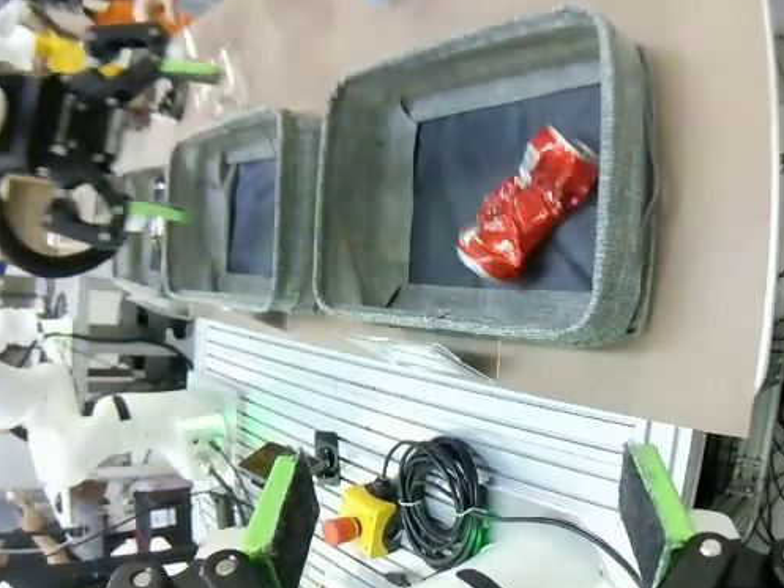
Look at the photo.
Determine whether the red can is wider than 0.03 m.
yep
which one closer to camera, the basket or the red can?
the basket
